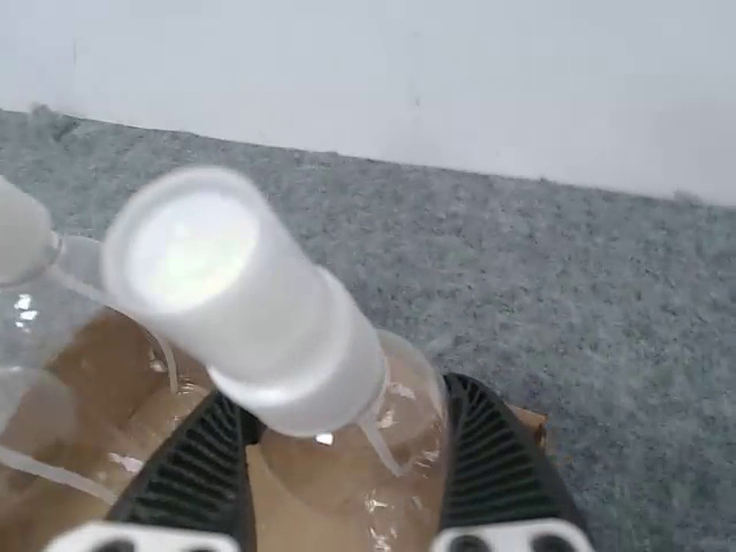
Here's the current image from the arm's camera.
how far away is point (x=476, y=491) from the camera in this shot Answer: 8.7 cm
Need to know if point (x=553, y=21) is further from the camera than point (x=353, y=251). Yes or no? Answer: no
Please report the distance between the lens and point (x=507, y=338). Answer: 23.0 cm
